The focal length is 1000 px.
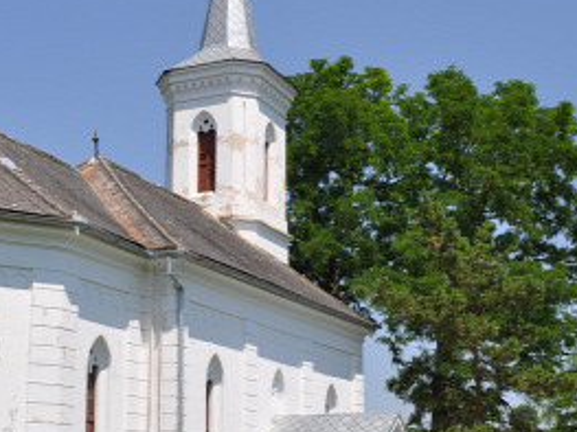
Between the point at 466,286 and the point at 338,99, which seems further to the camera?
the point at 338,99

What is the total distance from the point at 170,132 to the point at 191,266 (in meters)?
10.7

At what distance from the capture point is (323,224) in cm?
3764

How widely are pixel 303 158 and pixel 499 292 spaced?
11.4 metres

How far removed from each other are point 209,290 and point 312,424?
4533 mm

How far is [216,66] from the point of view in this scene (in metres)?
29.7

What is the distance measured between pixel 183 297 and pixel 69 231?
10.7 feet

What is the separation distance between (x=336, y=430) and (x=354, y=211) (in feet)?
43.9

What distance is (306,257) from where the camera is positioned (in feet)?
119

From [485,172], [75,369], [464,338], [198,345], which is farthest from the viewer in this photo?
[485,172]

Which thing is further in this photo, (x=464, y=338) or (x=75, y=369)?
(x=464, y=338)

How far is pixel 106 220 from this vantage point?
20583 mm

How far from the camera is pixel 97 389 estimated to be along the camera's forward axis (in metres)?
18.8

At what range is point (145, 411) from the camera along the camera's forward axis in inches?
767

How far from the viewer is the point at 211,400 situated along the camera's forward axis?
21.9 meters

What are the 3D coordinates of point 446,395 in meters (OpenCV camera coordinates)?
(4.53, 5.23, 29.68)

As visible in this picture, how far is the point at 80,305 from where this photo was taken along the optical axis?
59.9 ft

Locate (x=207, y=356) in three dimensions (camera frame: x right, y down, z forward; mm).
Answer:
(-1754, 3031, 21517)

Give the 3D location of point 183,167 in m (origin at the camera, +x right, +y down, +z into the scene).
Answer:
(-3.17, -1.45, 30.08)

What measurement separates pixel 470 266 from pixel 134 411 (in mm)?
13201

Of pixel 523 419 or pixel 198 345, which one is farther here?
pixel 523 419

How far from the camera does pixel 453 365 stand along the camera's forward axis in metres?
29.0

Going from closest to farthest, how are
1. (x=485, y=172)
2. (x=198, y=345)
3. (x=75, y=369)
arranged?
(x=75, y=369) → (x=198, y=345) → (x=485, y=172)
